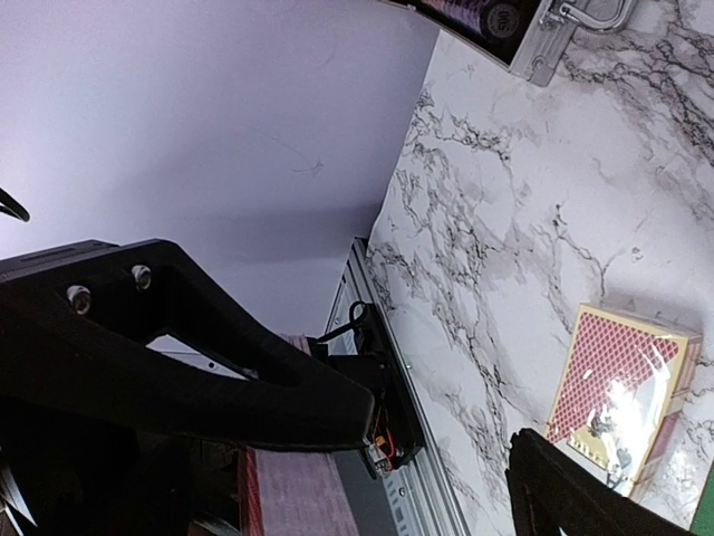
[request] Seen from the camera, which is farther off, the wrapped card box seen at <619, 402> or the black metal case seen at <524, 24>?
[reply] The black metal case
[request] Who's farther from the camera here, the spot at <655, 328> or the spot at <249, 353>?
[reply] The spot at <655, 328>
[request] depth of the spot at <632, 269>
Report lengths in cm. Round it.
[reply] Roughly 16 cm
[request] Which is nearer to the camera, would you say: the spot at <653, 57> or the spot at <193, 256>?
[reply] The spot at <653, 57>
[request] How much distance separates the camera from the spot at <315, 424>, in cm? Round it.
[reply] Roughly 6 cm
[request] Along the viewing direction, how far away is the spot at <389, 207>, in cm? Round it.
[reply] Roughly 46 cm
